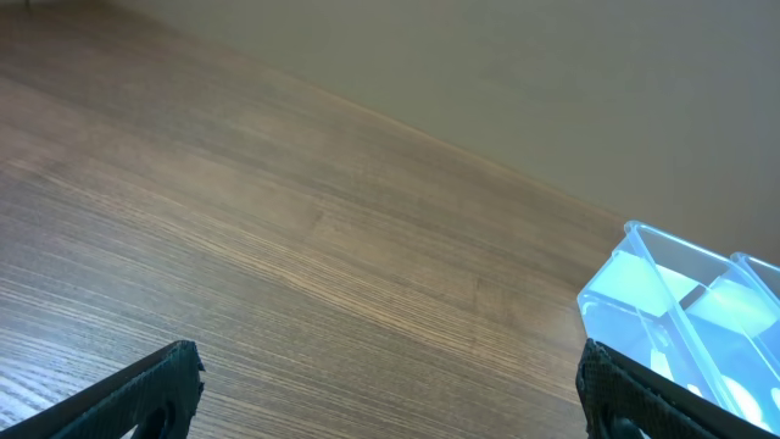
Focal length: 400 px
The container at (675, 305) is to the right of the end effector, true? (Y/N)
Y

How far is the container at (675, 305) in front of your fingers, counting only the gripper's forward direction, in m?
Looks like 0.153 m.

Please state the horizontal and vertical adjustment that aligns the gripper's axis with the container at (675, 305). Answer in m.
Move 0.203 m right and 0.104 m down.

